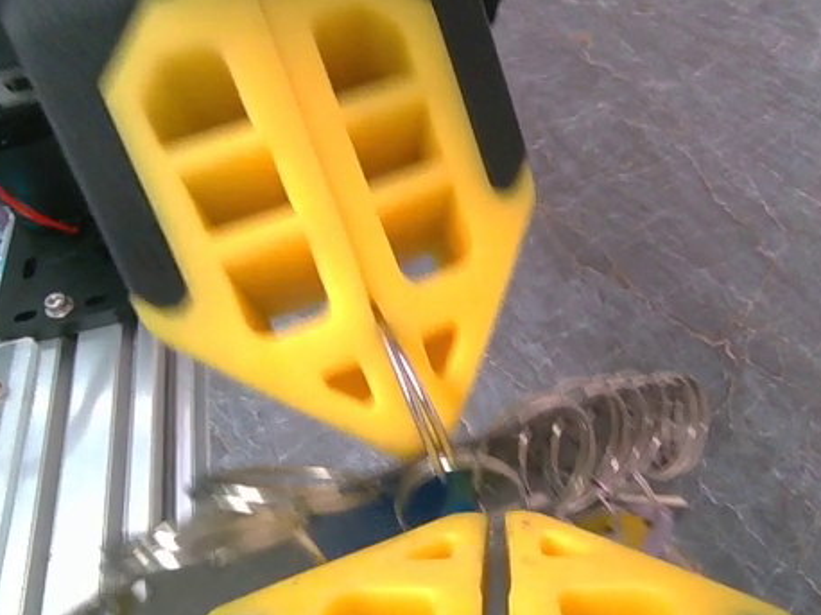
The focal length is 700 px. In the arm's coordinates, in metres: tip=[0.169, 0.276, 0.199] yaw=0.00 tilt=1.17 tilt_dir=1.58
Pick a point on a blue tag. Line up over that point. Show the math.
Blue tag: pixel (436, 493)
Where the gripper would land: below the image
Error right in the image ~ -0.009 m
Error up in the image ~ 0.006 m
Image right, in the arm's axes = (cos(yaw), sin(yaw)) = (cos(0.00), sin(0.00)) = (1.000, 0.000)
Image up, in the arm's axes = (-sin(yaw), cos(yaw)) = (0.000, 1.000)
Move = error right * image right + error up * image up = -0.009 * (1.000, 0.000) + 0.006 * (0.000, 1.000) = (-0.009, 0.006) m
Goal = tip + move = (0.169, 0.276) + (-0.009, 0.006) = (0.160, 0.282) m
Distance to move = sqrt((-0.009)**2 + 0.006**2) = 0.011 m
Lined up before moving (within 0.02 m)? 0.011 < 0.02, so yes
